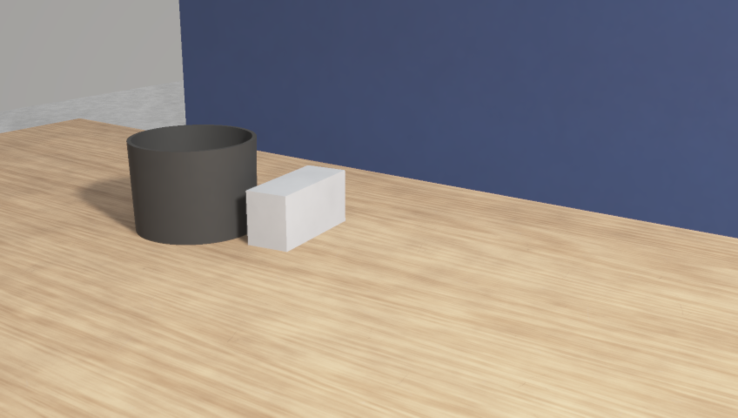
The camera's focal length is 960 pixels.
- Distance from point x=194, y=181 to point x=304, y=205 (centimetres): 11.4
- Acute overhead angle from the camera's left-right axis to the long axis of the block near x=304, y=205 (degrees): 62
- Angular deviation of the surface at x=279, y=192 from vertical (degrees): 88
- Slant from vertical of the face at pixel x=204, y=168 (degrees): 2
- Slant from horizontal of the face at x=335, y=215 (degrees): 90
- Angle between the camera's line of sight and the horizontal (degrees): 17
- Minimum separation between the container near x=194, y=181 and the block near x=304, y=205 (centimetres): 2.0
